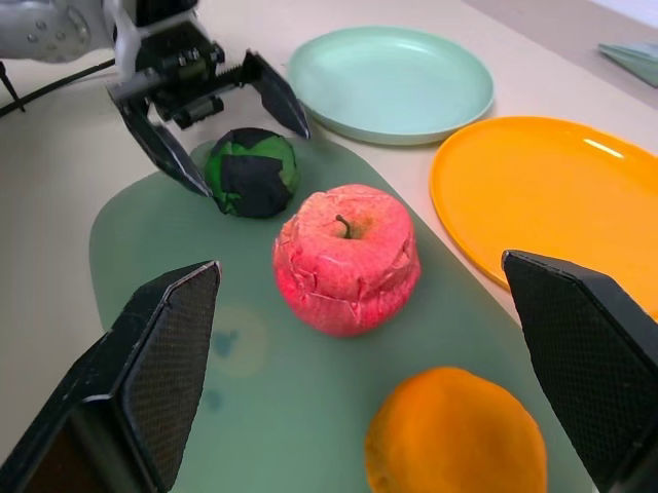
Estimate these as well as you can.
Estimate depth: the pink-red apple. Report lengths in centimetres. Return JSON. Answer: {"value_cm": 18.8}
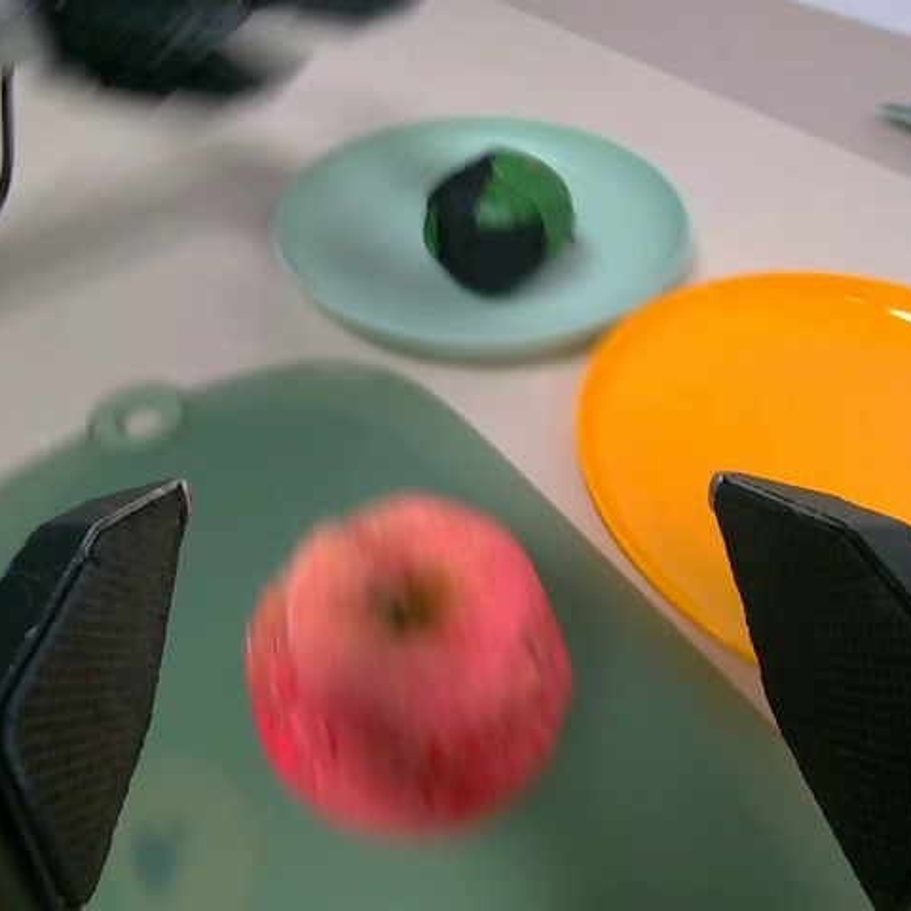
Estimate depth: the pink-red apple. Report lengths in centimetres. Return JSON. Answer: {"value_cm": 15.9}
